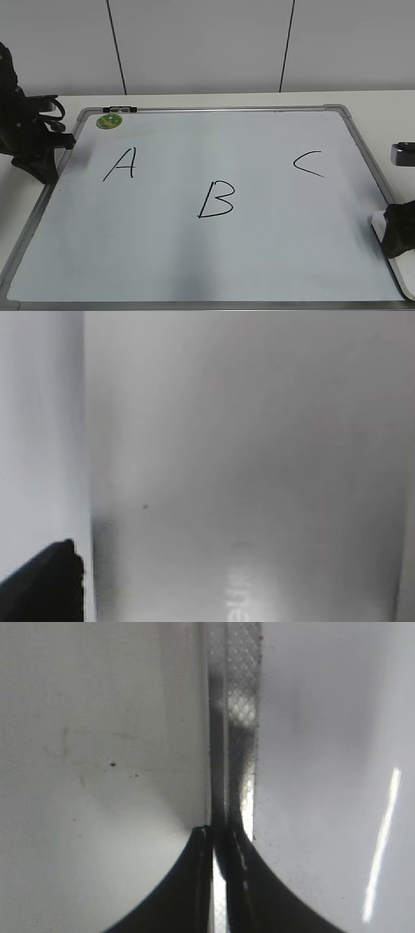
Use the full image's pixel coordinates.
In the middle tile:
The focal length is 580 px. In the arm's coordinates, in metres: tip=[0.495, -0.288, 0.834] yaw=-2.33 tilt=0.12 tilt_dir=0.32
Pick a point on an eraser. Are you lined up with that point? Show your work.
Eraser: at (247, 500)
Spot straight below the gripper: (250, 575)
Error right in the picture ≈ 0.000 m
Error up in the picture ≈ 0.021 m
Picture right, in the arm's axes = (cos(yaw), sin(yaw)) = (cos(-2.33), sin(-2.33)) = (-0.688, -0.725)
Picture up, in the arm's axes = (-sin(yaw), cos(yaw)) = (0.725, -0.688)
Move = error right × picture right + error up × picture up = 0.000 × (-0.688, -0.725) + 0.021 × (0.725, -0.688) = (0.015, -0.014) m
Target = tip + move = (0.495, -0.288) + (0.015, -0.014) = (0.510, -0.302) m
Length of the move = √(0.015² + (-0.014)²) = 0.021 m
Lined up (within 0.02 m)? 0.021 ≥ 0.02, so no
